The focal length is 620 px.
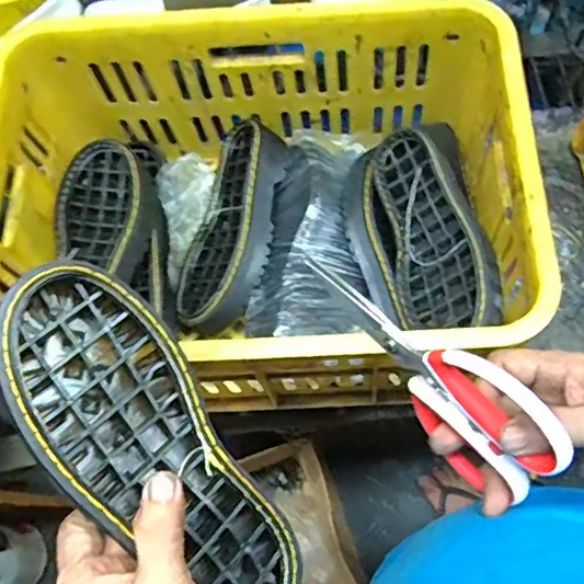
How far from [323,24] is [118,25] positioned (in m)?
0.206

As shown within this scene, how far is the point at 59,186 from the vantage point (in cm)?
71.2

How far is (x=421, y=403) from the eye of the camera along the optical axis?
16.60 inches

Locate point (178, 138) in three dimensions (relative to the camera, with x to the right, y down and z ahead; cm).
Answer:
(-14.1, -19.1, 79.8)

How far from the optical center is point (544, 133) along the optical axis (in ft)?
2.675

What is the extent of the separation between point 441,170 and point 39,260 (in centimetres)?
42.1

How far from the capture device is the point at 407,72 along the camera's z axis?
690mm

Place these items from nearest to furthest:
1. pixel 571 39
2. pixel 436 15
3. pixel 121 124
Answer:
pixel 436 15
pixel 121 124
pixel 571 39

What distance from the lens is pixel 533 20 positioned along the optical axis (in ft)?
3.864

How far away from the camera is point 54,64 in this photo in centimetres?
68.9

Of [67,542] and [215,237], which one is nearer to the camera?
[67,542]

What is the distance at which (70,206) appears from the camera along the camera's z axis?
70.1cm

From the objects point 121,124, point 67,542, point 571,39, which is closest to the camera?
point 67,542

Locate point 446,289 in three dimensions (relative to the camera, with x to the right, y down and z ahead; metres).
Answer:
(0.153, -0.002, 0.608)

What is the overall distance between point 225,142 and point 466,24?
307 millimetres

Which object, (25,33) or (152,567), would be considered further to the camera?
(25,33)

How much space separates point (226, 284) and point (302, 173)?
0.151 metres

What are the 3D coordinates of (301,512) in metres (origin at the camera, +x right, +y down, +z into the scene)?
(0.022, 0.454, 1.284)

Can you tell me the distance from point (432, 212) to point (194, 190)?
1.017 ft

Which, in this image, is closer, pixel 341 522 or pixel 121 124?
pixel 121 124

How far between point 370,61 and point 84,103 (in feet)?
1.086

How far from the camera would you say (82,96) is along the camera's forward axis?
2.407 feet

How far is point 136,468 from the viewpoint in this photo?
39.7 centimetres
